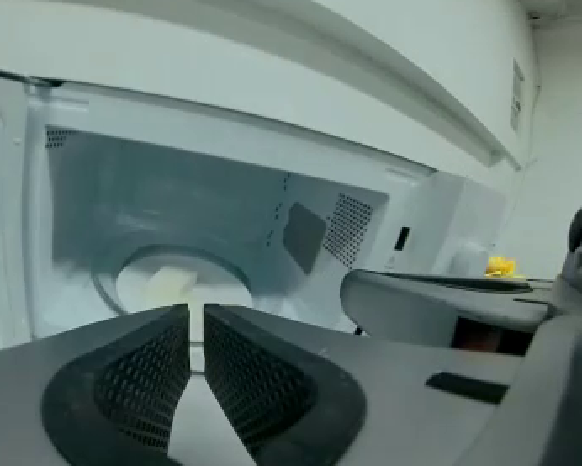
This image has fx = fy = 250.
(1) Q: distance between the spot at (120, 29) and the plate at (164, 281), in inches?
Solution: About 10.9 inches
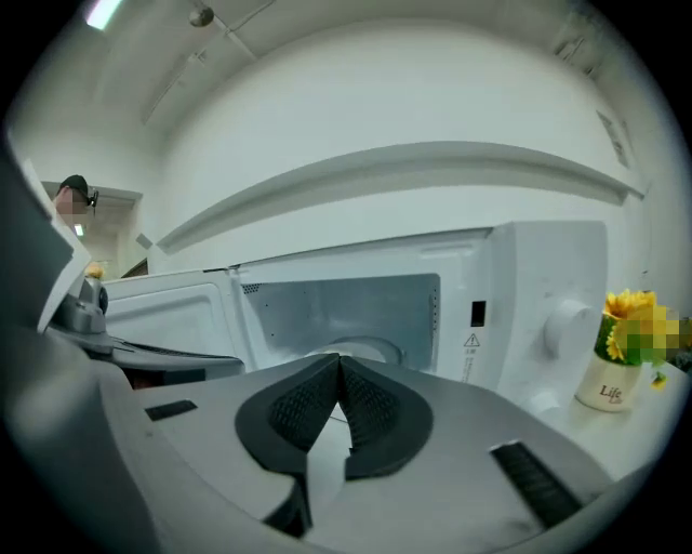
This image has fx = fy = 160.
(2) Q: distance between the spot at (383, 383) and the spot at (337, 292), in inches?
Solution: About 15.7 inches
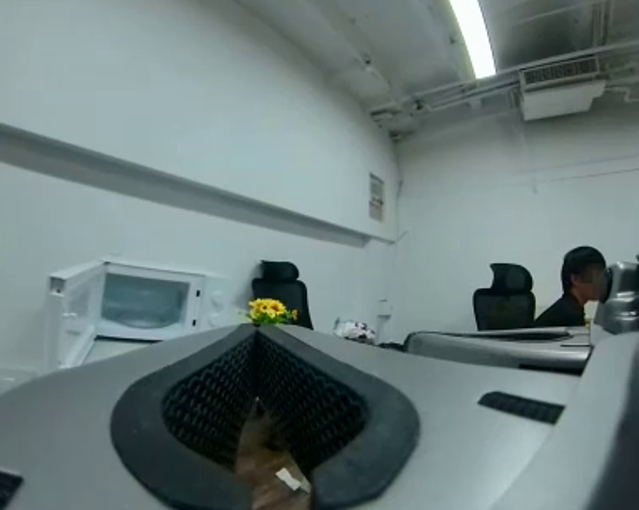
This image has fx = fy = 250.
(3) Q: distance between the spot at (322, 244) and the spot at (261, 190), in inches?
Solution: About 39.5 inches
